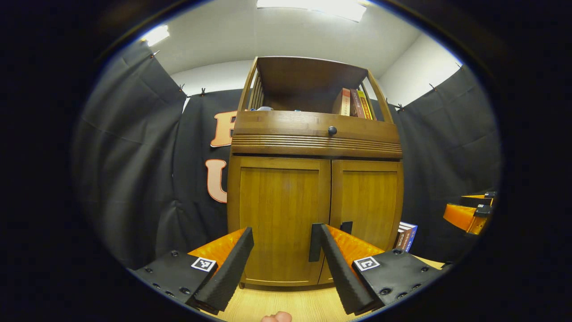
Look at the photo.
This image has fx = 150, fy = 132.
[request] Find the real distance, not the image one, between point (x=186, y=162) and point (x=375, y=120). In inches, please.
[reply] 42.6 inches
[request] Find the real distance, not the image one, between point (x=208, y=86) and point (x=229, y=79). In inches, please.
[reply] 11.7 inches
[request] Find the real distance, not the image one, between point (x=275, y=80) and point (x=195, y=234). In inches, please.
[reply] 50.4 inches
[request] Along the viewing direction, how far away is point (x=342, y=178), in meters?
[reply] 0.371 meters
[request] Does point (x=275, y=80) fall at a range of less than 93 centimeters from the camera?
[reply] yep
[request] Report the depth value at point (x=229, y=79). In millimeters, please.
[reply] 1413 millimeters
